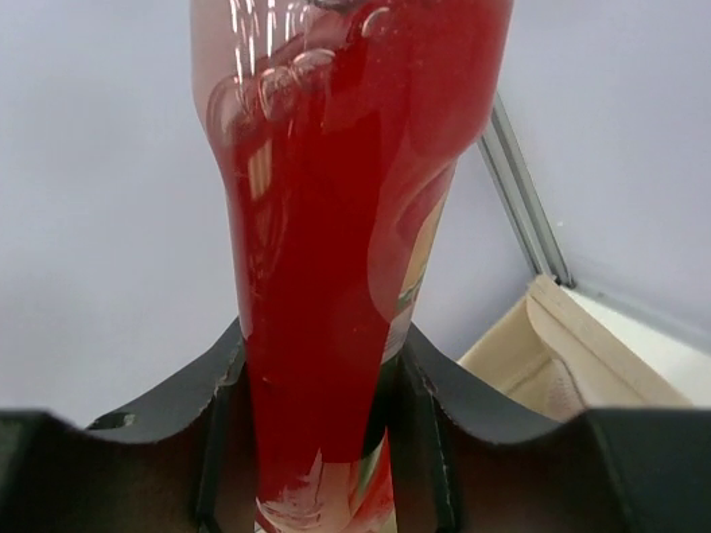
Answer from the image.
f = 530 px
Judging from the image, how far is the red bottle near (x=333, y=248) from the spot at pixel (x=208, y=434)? Estimated: 3.1cm.
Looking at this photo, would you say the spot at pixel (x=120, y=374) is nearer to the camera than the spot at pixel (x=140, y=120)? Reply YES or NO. NO
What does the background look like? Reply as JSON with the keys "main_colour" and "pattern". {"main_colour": "pale grey-white", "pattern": "plain"}
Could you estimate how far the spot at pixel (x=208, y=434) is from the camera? Estimated at 7.2cm.
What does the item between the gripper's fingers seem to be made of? Shiny clear plastic
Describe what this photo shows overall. A red, glossy bottle stands upright in the middle of the view, held between two dark gripper fingers at the bottom of the frame. Behind it are plain pale walls or panels with a grey metal strip on the right. A cream-coloured object with a raised edge sits at the lower right.
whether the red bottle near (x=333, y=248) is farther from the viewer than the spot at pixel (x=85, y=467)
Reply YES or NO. YES
